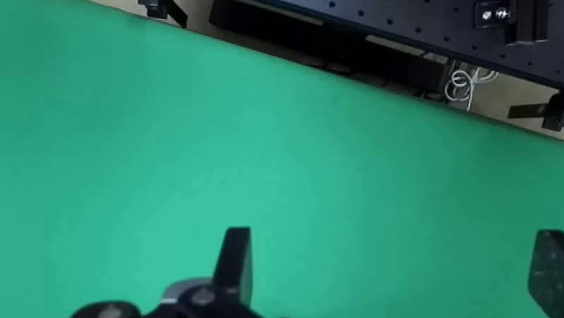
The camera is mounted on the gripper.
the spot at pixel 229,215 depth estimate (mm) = 585
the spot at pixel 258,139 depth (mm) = 578
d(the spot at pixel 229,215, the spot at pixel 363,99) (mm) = 197
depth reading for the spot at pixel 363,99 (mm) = 574
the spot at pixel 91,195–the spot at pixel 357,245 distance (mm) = 303
